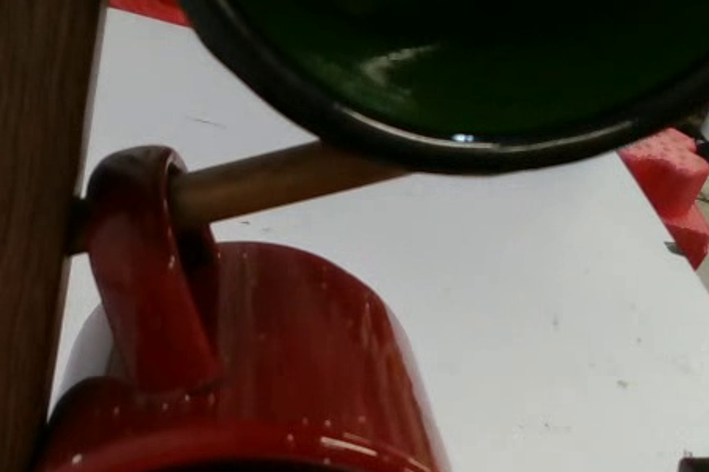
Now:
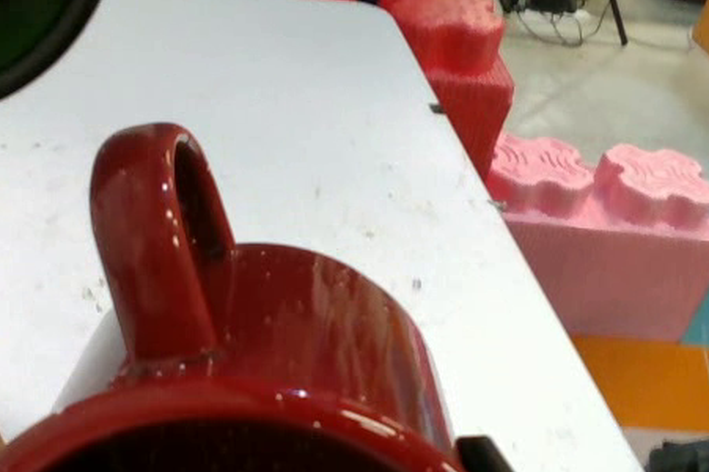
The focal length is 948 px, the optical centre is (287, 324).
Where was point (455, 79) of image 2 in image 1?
hidden
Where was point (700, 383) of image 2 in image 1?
out of view
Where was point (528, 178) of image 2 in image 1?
hidden
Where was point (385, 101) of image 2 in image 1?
[616, 232]
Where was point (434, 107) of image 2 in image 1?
[671, 247]
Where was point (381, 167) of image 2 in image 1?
[623, 305]
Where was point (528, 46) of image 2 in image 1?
hidden
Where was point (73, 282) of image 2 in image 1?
hidden
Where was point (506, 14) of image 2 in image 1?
hidden
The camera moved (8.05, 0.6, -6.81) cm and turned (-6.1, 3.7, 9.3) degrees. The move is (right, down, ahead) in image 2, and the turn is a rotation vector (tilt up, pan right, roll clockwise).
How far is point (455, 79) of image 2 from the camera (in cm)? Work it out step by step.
Same point in image 1: hidden, so can't triangulate
Depth by eye: about 94.0 cm
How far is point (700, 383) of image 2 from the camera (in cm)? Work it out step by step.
Same point in image 1: out of view, so can't triangulate
Depth by eye: about 121.1 cm
